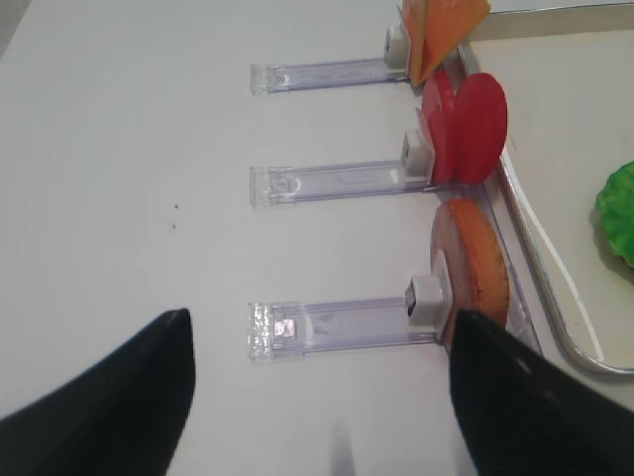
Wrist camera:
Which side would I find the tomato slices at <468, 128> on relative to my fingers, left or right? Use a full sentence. In this image, the tomato slices at <468, 128> sits on the gripper's right.
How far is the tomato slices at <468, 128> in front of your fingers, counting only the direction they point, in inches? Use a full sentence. Along where the gripper points, the separation between its tips and the tomato slices at <468, 128> is 9 in.
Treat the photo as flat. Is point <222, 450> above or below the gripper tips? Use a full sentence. In the photo, point <222, 450> is below the gripper tips.
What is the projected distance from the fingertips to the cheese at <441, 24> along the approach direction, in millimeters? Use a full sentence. The fingertips would draw even with the cheese at <441, 24> after a forward move of 348 mm.
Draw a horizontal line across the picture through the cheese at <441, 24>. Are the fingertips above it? No.
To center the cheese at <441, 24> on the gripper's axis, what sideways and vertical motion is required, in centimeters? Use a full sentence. The gripper should go 11 cm to the right and 7 cm up.
